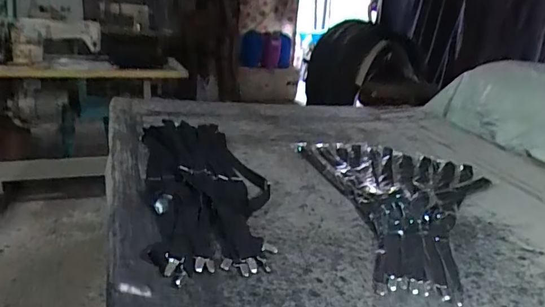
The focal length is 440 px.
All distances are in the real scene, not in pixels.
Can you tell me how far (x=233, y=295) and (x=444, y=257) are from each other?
0.401m

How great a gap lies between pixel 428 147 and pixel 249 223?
0.868 m

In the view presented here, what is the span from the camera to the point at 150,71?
2014mm

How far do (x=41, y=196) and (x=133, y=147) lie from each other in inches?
60.42

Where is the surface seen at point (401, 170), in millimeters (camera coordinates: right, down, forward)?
(340, 44, 1166)

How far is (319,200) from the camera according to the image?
1.013m

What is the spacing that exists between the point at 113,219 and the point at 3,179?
5.710ft

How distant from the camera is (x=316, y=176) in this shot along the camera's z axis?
1.101 meters

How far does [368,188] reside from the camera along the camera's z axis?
40.32 inches

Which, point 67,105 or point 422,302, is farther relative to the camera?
point 67,105

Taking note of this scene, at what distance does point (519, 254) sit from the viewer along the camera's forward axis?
85.2cm

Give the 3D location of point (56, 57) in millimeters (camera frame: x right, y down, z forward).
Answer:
(-953, -425, 1950)

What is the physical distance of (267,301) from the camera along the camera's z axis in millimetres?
657

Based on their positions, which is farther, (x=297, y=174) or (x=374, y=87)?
(x=374, y=87)

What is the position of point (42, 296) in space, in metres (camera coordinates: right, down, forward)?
(-0.886, 0.551, 1.703)

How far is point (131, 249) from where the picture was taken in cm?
74.0

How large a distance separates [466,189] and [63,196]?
6.756 feet

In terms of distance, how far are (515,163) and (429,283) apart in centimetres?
85.1

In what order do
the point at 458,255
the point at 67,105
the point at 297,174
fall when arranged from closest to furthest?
1. the point at 458,255
2. the point at 297,174
3. the point at 67,105

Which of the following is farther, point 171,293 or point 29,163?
point 29,163

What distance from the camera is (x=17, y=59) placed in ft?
6.182

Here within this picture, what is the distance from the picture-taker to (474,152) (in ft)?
4.813

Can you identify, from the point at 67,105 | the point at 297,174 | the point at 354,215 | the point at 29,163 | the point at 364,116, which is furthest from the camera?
the point at 29,163
